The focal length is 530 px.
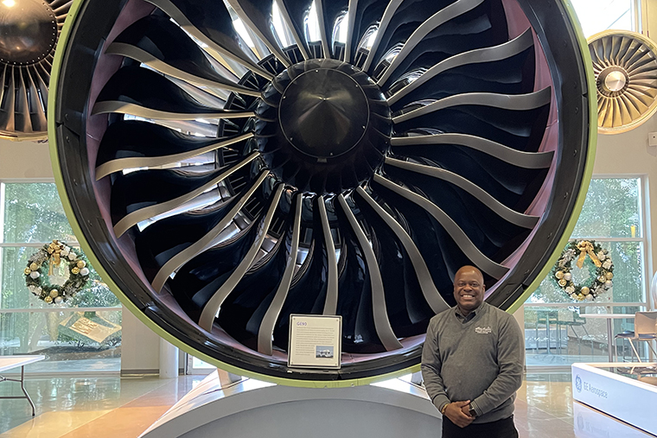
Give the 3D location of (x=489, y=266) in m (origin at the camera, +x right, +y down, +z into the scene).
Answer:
(0.61, 0.18, 2.00)

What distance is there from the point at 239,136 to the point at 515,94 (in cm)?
113

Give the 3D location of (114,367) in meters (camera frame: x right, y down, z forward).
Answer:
(-3.66, 2.54, 9.08)

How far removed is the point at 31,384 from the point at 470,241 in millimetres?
8068

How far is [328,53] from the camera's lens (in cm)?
215

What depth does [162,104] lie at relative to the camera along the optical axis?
83.5 inches

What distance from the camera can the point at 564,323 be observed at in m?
9.46

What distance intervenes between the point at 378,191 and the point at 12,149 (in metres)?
8.95

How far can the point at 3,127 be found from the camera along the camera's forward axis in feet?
9.92

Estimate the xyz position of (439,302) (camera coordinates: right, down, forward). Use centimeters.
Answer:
(44, 33, 212)

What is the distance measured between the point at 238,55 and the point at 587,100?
127 cm

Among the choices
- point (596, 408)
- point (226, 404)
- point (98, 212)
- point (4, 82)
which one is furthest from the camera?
point (596, 408)

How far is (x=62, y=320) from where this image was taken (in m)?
9.24

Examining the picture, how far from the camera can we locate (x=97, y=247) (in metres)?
1.68

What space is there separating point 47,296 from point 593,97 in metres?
8.36

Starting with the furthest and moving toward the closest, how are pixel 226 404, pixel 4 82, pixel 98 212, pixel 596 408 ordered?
pixel 596 408 > pixel 4 82 > pixel 226 404 > pixel 98 212

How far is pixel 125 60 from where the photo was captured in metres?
2.04

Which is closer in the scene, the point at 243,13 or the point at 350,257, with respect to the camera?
the point at 243,13

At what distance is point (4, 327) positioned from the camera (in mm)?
9164

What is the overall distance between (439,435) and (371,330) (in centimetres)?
56

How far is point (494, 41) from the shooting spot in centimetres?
211

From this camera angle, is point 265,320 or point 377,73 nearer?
point 265,320
